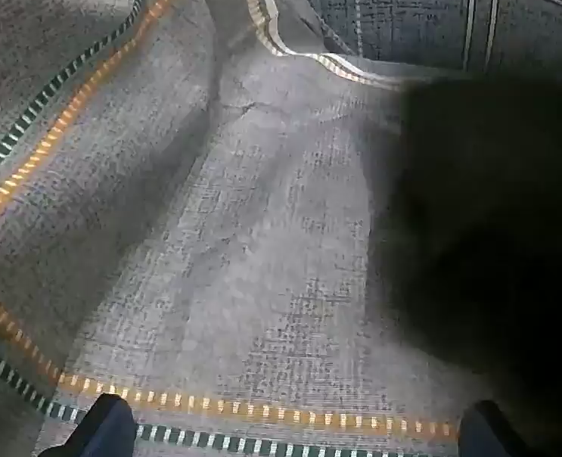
1. Who's farther from the camera here, the spot at (239, 147) or the spot at (212, 206)?
The spot at (239, 147).
2. Which is further into the scene, the spot at (430, 314) or the spot at (4, 286)?
The spot at (430, 314).
3. Distance of the spot at (192, 5) from the lens in inches?
About 6.8 inches.
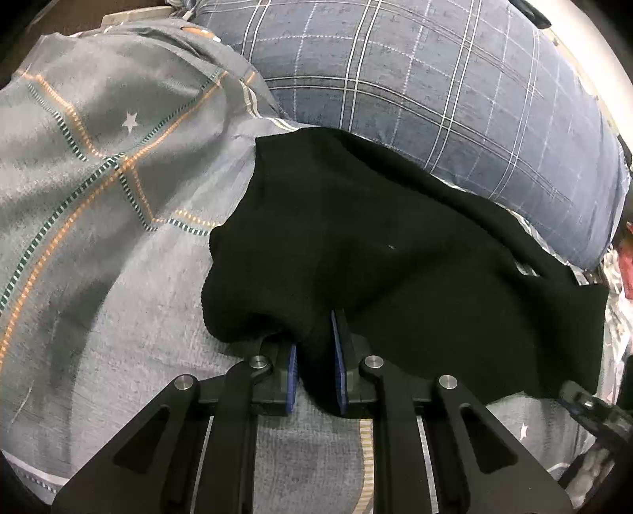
4. Who's farther from the camera here, the spot at (248, 386) or the spot at (203, 262)?
The spot at (203, 262).
5. Which is further into the scene, the spot at (439, 80) or the spot at (216, 367)?
The spot at (439, 80).
6. Distance of the spot at (176, 144) from the lens in inches?
About 6.4 inches.
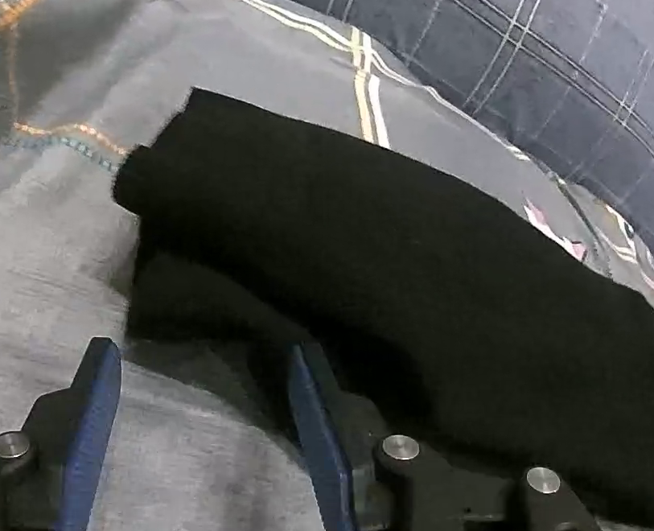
7. Who's farther from the camera here, the spot at (582, 121) or the spot at (209, 225)?
The spot at (582, 121).
8. Which is further into the scene, the spot at (230, 495) or the spot at (57, 462)?
The spot at (230, 495).
9. Distance of the spot at (250, 287) from the lens in inches?
About 5.7 inches.
